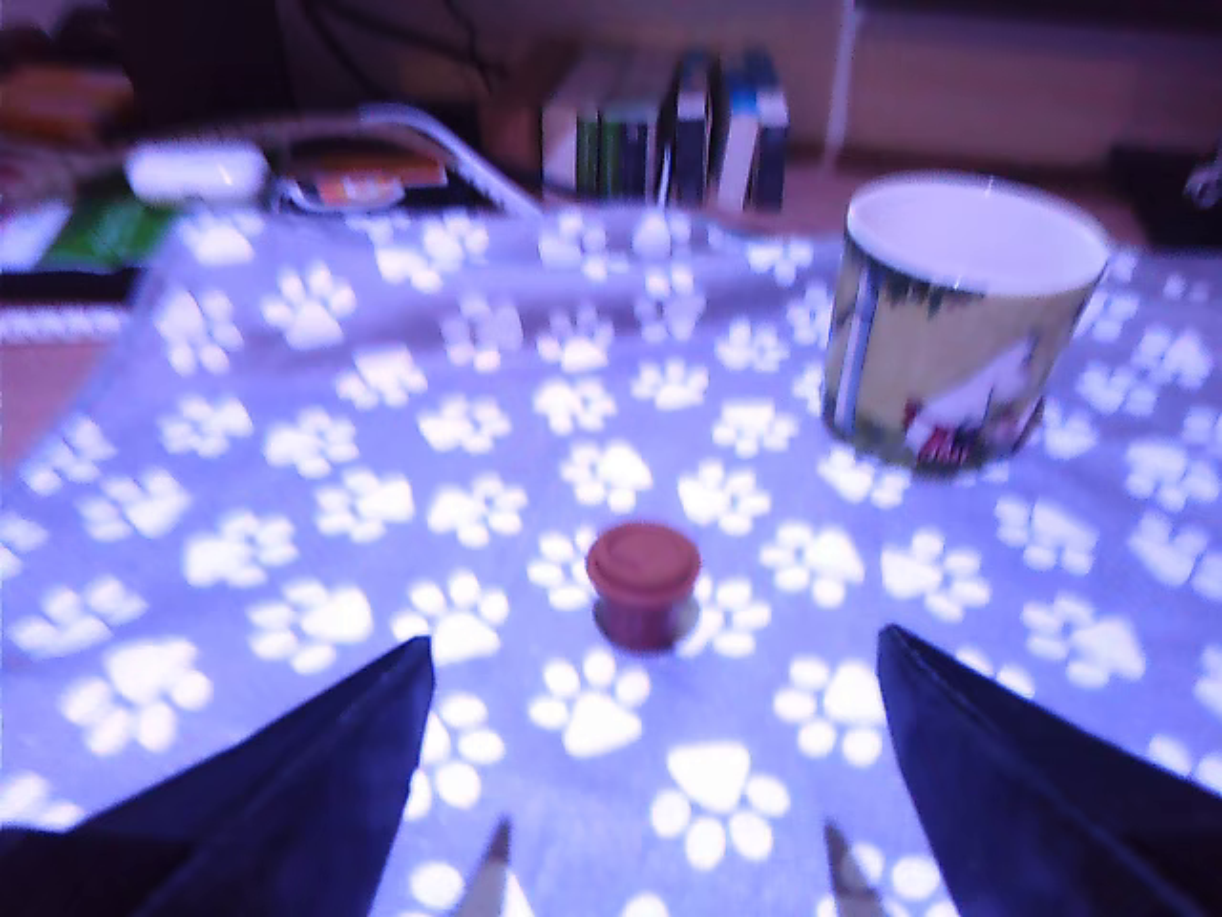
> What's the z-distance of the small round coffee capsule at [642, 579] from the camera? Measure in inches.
~8.9 inches
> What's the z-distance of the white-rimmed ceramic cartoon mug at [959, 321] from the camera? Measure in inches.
~10.5 inches
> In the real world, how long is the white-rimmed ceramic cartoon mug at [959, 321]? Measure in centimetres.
~11.0 centimetres
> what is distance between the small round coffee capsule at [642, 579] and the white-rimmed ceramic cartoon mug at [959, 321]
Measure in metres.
~0.130 metres
